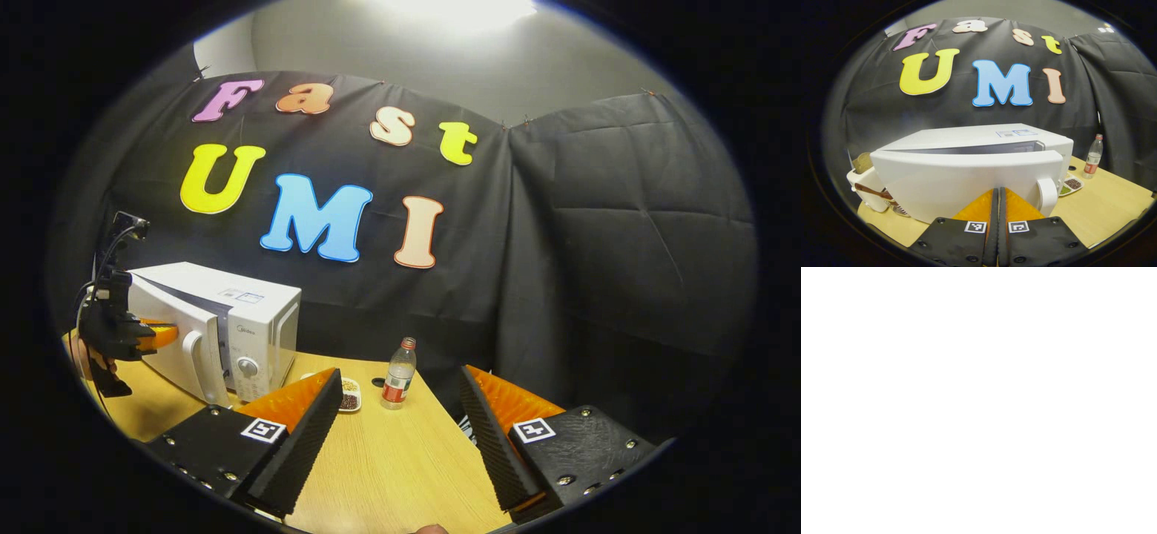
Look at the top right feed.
The distance of the spot at pixel column 1050, row 77 from the microwave door located at column 962, row 185 is about 89.3 cm.
distance from the red label located at column 1090, row 168 to the white door handle located at column 1047, row 194 is roughly 45.3 cm
The red label located at column 1090, row 168 and the white door handle located at column 1047, row 194 differ in depth, and the closer of them is the white door handle.
The white microwave oven located at column 984, row 139 lies at a distance from the spot at pixel column 1018, row 133 of about 8.8 cm.
The z-distance from the camera to the spot at pixel column 971, row 195 is 14.4 cm.
Between the white microwave oven located at column 984, row 139 and the spot at pixel column 1050, row 77, the one lying at greater depth is the spot at pixel column 1050, row 77.
Of the two, the spot at pixel column 1038, row 72 and the spot at pixel column 946, row 160, the farther is the spot at pixel column 1038, row 72.
The spot at pixel column 1051, row 183 and the spot at pixel column 1038, row 72 sit about 80.1 cm from each other.
